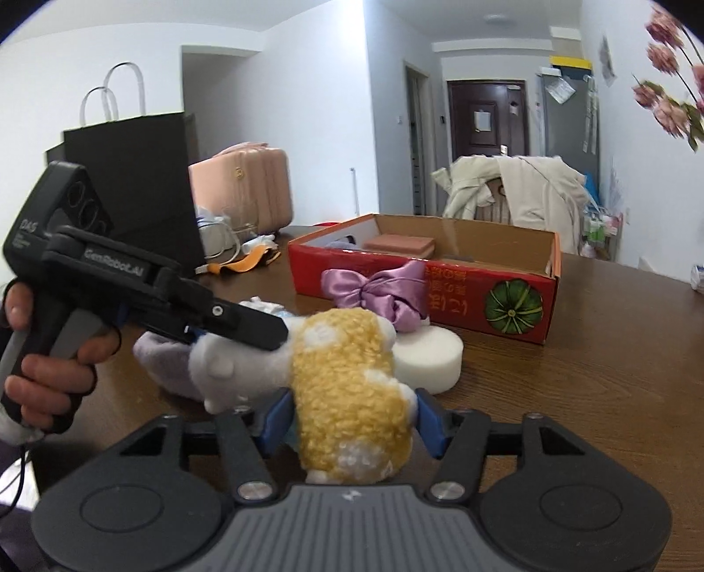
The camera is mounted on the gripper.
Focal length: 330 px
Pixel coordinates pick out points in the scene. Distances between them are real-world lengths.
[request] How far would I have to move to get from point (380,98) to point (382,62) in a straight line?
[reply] 42.7 cm
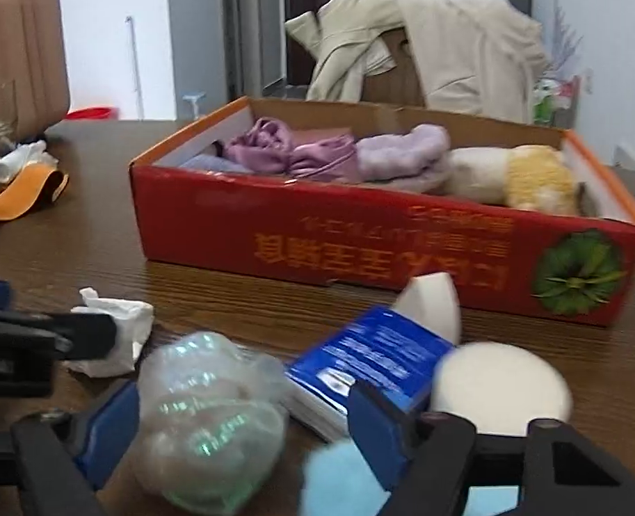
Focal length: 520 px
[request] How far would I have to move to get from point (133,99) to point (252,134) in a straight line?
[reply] 270.9 cm
